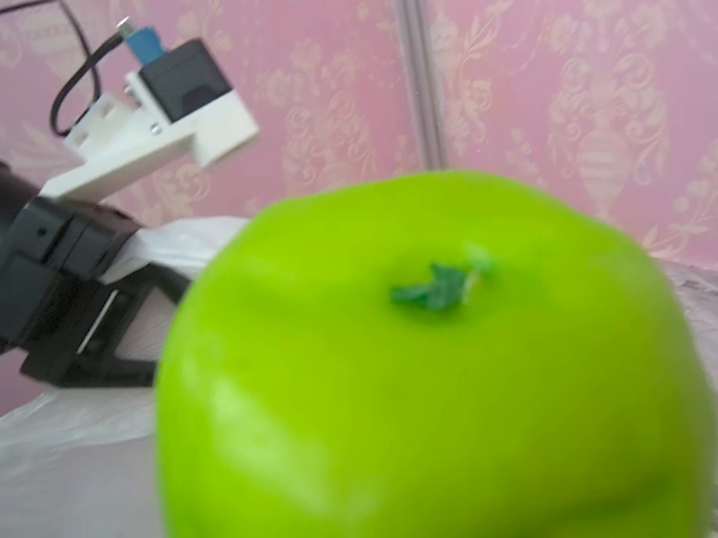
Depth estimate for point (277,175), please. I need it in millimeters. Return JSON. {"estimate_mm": 760}
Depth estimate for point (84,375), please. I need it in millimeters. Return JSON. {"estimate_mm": 226}
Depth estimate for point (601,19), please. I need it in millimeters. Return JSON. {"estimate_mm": 593}
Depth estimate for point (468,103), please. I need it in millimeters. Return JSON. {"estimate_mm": 822}
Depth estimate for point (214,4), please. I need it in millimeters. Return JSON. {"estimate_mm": 659}
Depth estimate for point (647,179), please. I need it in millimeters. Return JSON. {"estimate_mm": 625}
